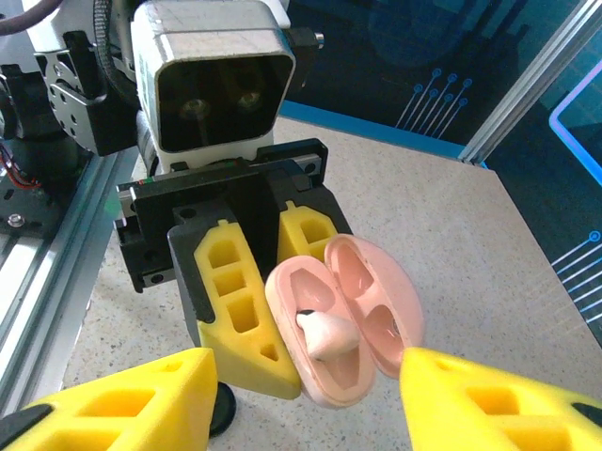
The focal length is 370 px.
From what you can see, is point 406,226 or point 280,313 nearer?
point 280,313

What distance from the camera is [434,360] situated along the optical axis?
8.0 cm

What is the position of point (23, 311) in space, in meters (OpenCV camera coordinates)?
(-0.257, 0.076, 0.336)

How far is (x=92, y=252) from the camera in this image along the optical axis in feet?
1.315

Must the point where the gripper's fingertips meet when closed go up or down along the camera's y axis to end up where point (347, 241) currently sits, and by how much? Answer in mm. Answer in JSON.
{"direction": "up", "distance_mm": 31}

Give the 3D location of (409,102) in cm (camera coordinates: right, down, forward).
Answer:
(22.6, -26.7, 77.3)

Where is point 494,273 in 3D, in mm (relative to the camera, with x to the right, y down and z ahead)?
(308, 72, 587)

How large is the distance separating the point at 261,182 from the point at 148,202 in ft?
0.153

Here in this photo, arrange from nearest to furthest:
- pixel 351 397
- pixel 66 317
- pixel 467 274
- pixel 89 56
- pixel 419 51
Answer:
pixel 351 397
pixel 89 56
pixel 66 317
pixel 467 274
pixel 419 51

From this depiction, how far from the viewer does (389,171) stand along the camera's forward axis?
0.680 metres

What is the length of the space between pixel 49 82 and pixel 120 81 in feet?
0.339

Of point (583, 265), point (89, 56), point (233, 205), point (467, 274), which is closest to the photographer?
point (233, 205)

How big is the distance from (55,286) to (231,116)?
34.1cm

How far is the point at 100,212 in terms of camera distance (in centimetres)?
43.5

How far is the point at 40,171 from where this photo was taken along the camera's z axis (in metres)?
0.401

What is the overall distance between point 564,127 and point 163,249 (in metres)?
0.781

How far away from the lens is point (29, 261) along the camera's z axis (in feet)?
1.200

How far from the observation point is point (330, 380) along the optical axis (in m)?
0.109

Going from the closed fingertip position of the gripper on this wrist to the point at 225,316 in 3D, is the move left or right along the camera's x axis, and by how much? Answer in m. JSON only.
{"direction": "left", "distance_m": 0.027}

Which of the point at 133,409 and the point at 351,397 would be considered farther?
the point at 351,397

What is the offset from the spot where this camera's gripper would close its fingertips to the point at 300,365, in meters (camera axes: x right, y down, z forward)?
(-0.002, 0.007, 0.019)

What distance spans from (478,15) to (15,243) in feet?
2.540

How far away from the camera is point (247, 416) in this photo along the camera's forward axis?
1.112 ft

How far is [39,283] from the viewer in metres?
0.356

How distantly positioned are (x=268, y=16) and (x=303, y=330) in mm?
95

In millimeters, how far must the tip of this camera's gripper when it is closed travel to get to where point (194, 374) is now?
29

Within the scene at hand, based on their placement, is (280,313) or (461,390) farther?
(280,313)
